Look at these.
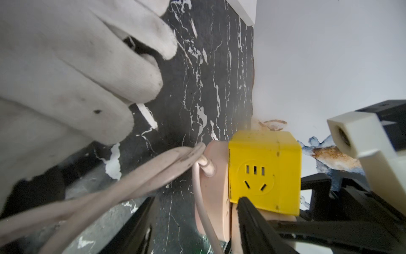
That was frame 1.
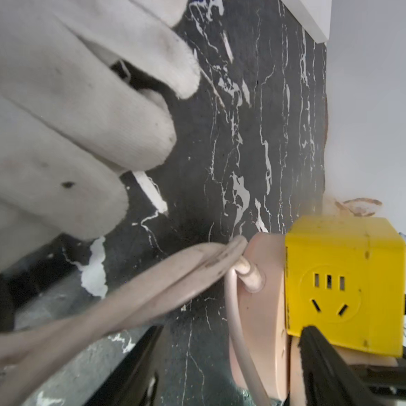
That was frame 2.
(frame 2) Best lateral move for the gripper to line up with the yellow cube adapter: right.
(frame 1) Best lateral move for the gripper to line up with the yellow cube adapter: right.
